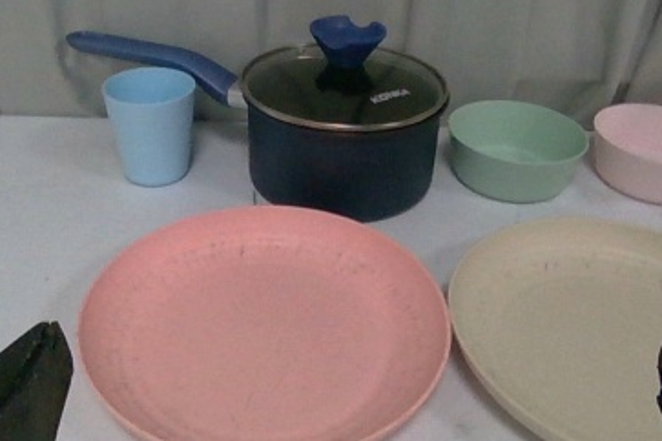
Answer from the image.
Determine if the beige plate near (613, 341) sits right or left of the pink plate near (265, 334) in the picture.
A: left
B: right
B
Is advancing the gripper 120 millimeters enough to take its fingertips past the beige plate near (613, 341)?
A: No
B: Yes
A
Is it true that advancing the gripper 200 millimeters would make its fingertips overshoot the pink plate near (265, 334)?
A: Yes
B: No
B
